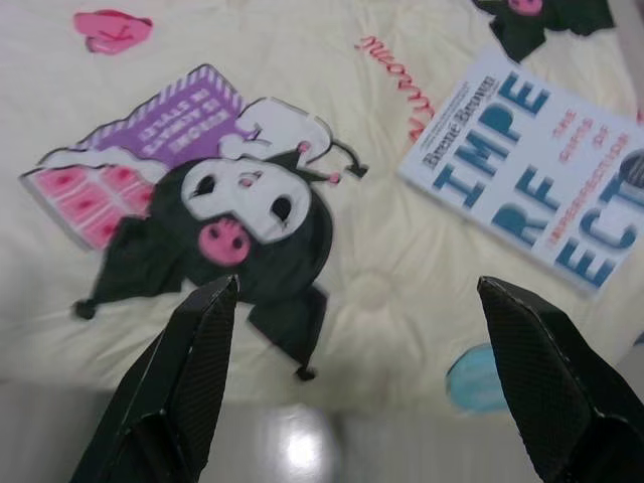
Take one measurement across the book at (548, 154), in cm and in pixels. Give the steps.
Actual span ~ 14.2 cm
Edges: (499, 235), (582, 100)
Span in pixels = sqrt((582 - 499)**2 + (235 - 100)**2) = 158 px
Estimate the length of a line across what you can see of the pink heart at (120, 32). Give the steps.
Actual span ~ 6.6 cm
Edges: (81, 32), (149, 32)
Span in pixels = 149 - 81 = 68 px
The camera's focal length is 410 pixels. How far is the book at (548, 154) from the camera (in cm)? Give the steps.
Depth = focal length * actual span / span in pixels = 410 * 14.2 / 158 = 36.8 cm
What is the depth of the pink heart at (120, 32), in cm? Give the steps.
Depth = focal length * actual span / span in pixels = 410 * 6.6 / 68 = 39.8 cm
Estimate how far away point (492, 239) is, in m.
0.352
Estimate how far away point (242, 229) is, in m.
0.337
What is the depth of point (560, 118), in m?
0.359
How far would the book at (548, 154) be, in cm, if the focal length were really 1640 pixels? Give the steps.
Depth = focal length * actual span / span in pixels = 1640 * 14.2 / 158 = 147.4 cm
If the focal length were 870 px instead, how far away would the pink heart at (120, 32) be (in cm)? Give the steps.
Depth = focal length * actual span / span in pixels = 870 * 6.6 / 68 = 84.4 cm
